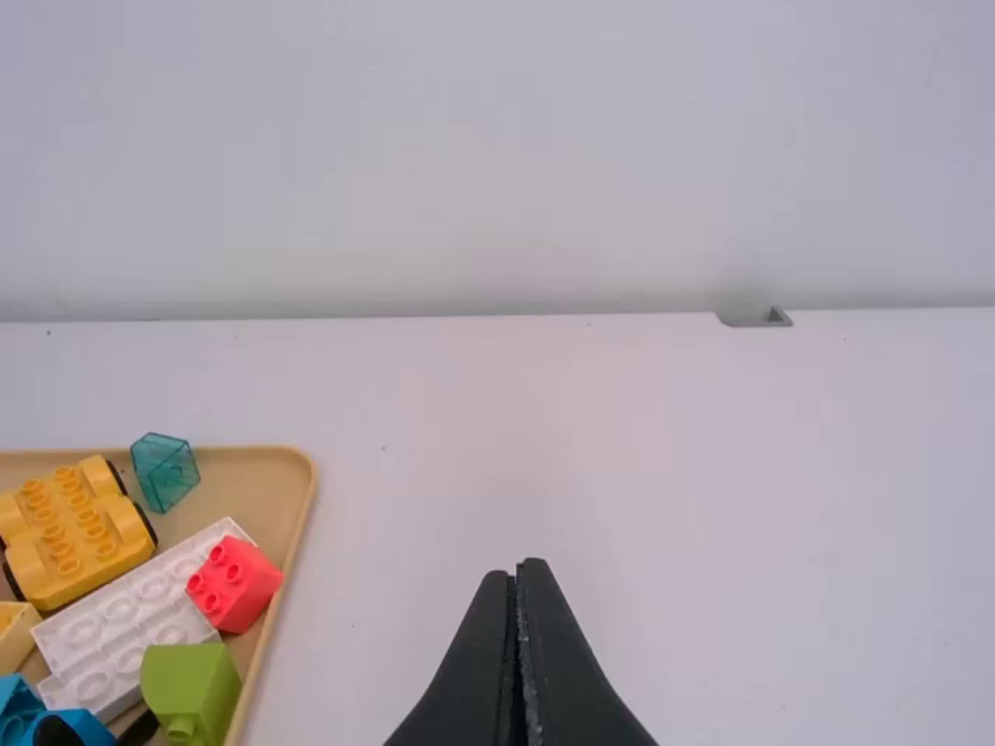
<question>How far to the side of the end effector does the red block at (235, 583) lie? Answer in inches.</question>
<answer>For the red block at (235, 583): 5.1 inches to the left.</answer>
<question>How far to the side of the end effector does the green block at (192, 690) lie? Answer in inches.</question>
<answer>For the green block at (192, 690): 4.9 inches to the left.</answer>
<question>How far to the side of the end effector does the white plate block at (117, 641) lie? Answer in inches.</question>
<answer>For the white plate block at (117, 641): 6.9 inches to the left.</answer>
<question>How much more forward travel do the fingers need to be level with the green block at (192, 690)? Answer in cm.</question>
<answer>Close to 8.6 centimeters.</answer>
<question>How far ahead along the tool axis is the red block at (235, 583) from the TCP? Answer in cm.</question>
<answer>Close to 14.3 centimeters.</answer>
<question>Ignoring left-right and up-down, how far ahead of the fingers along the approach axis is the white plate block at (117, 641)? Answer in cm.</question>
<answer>Around 11.9 centimeters to go.</answer>
